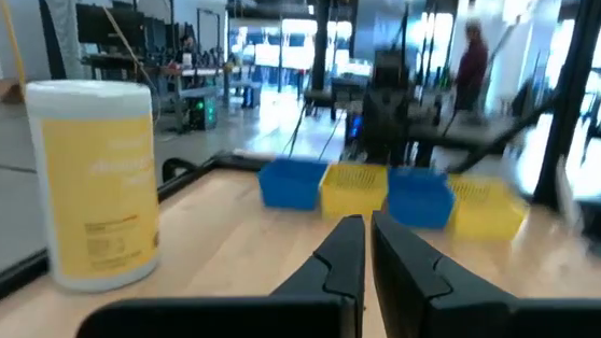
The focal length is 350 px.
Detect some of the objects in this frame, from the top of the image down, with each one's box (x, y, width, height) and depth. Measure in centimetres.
black computer monitor: [76, 4, 69, 44]; 428.6 cm
black computer monitor: [144, 17, 24, 35]; 476.1 cm
black computer monitor: [166, 24, 14, 27]; 497.8 cm
yellow and white canister: [26, 81, 133, 211]; 32.6 cm
black computer tower: [185, 95, 31, 35]; 499.5 cm
blue plastic basket: [257, 158, 70, 53]; 59.0 cm
blue plastic basket: [388, 169, 67, 60]; 54.8 cm
yellow plastic basket: [449, 175, 79, 65]; 53.0 cm

